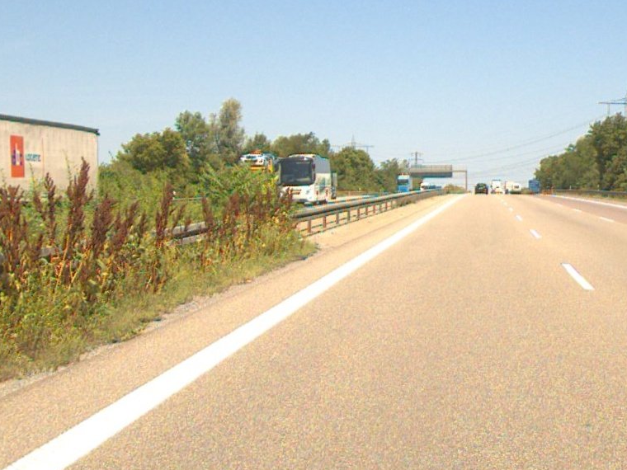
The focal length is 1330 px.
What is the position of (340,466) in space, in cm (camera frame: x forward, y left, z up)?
(721, -15, -118)

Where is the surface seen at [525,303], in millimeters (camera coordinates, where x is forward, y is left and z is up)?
(16492, -2633, -826)

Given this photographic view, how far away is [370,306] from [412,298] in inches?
54.3

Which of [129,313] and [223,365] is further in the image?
[129,313]

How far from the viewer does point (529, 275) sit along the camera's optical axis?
2111 centimetres

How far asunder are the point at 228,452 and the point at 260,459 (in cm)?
20

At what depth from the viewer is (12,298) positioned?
11976mm

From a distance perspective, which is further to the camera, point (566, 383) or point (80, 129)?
point (80, 129)

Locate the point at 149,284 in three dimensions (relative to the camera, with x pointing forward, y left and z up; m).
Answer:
(17.17, 2.03, -0.58)

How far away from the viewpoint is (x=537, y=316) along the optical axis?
14983 millimetres

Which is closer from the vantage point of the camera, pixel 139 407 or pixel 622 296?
pixel 139 407

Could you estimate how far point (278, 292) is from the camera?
59.6 feet

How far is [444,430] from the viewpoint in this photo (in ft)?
26.8

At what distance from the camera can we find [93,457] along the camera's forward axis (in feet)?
25.0

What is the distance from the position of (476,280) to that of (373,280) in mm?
1559

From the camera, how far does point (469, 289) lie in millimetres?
18896

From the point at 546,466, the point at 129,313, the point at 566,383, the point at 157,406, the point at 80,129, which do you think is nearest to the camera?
the point at 546,466

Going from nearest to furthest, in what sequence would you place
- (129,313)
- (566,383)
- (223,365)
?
(566,383) < (223,365) < (129,313)

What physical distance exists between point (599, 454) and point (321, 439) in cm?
164

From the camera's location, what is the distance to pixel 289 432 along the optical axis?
8174 mm

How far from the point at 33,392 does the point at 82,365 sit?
130 cm

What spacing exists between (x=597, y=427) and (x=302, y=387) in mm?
2529

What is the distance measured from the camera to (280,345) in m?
12.5
